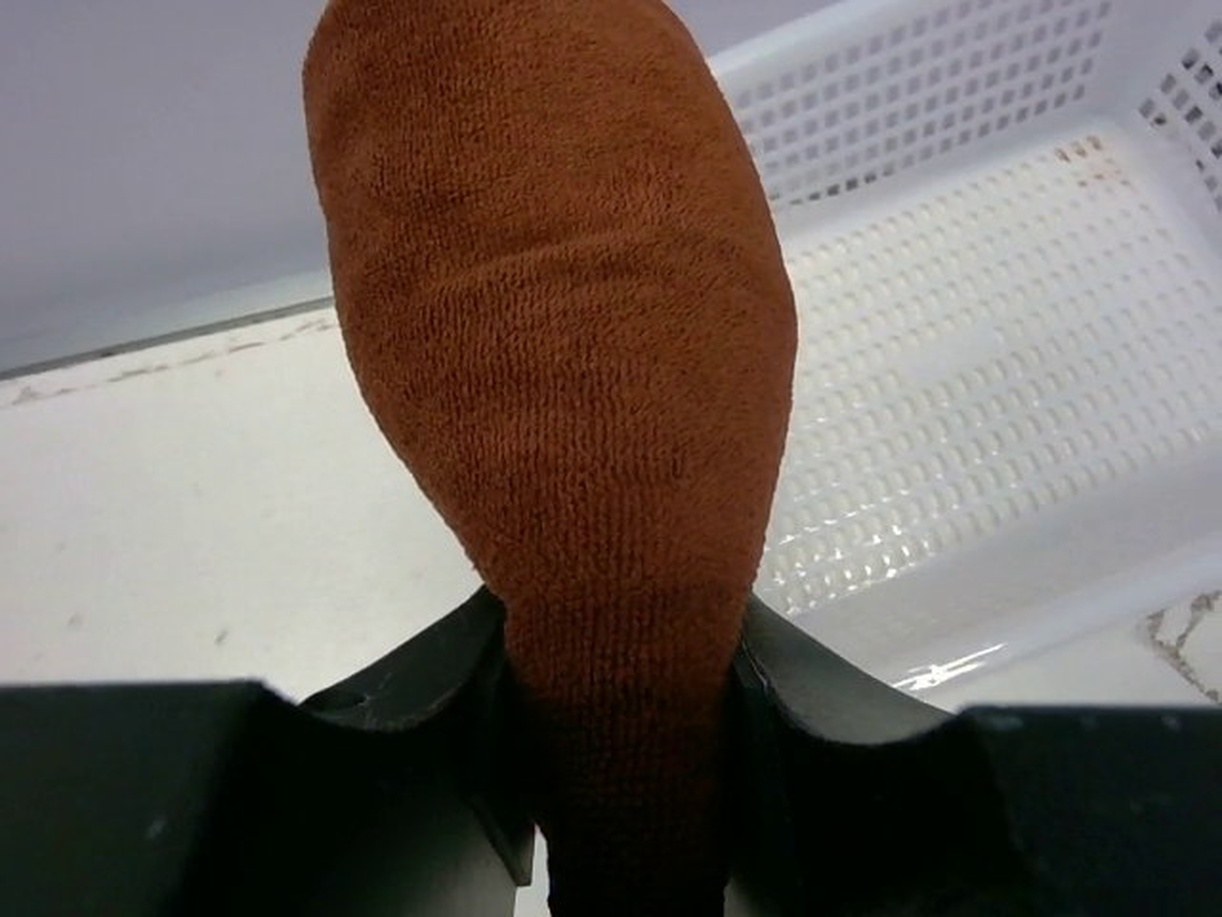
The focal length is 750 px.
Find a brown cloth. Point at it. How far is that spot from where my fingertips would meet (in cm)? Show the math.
Where the fingertips would meet: pixel (619, 561), depth ≈ 14.9 cm
Brown cloth: pixel (566, 300), depth ≈ 11.4 cm
Ahead = object depth − fingertip depth = 11.4 − 14.9 = -3.5 cm
Right of the fingertips ≈ -0.8 cm
Down from the fingertips ≈ -4.4 cm
Total distance = √(ahead² + right² + down²) = √((-3.5)² + (-0.8)² + (-4.4)²) = 5.7 cm
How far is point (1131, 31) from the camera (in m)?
0.350
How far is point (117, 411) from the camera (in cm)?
44.1
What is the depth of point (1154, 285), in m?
0.367
